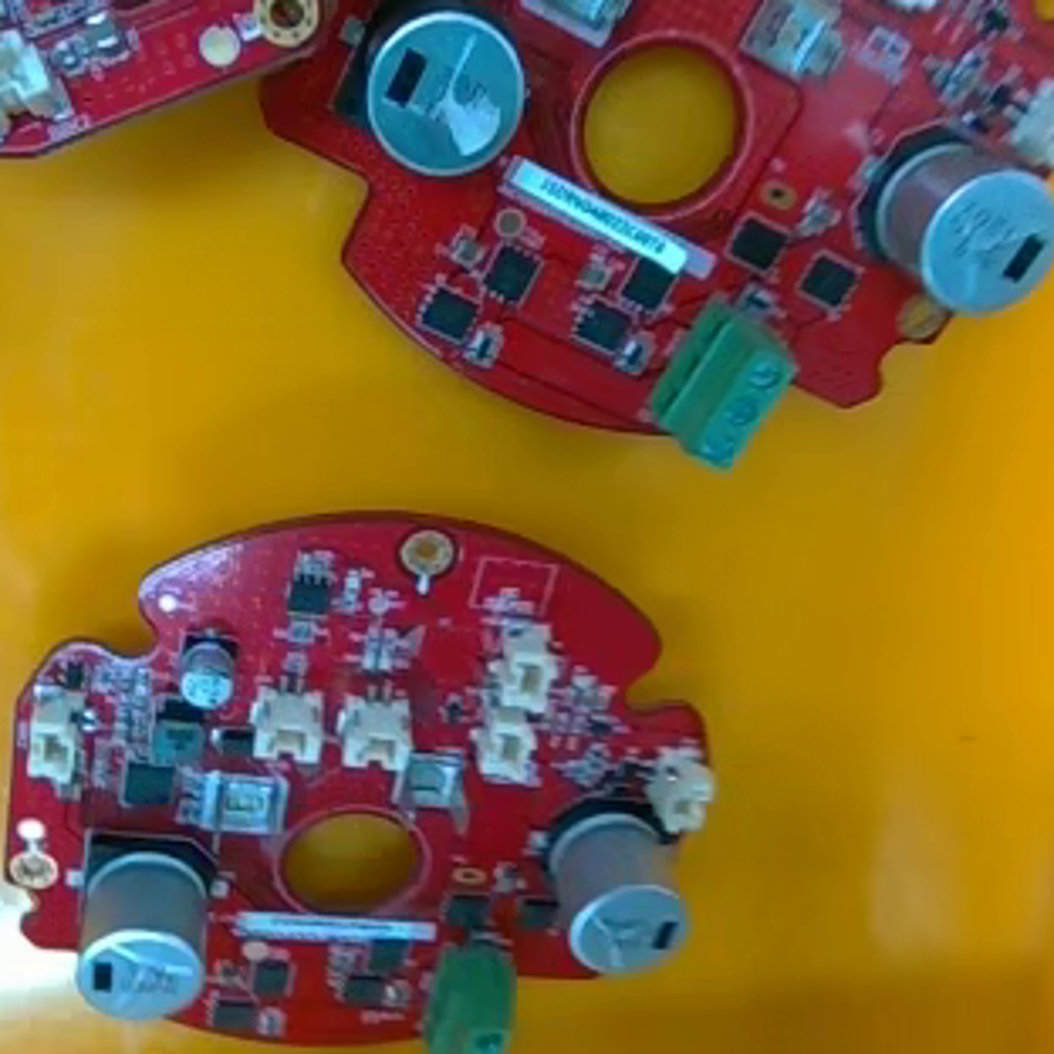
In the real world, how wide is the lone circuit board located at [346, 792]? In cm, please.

8.8 cm

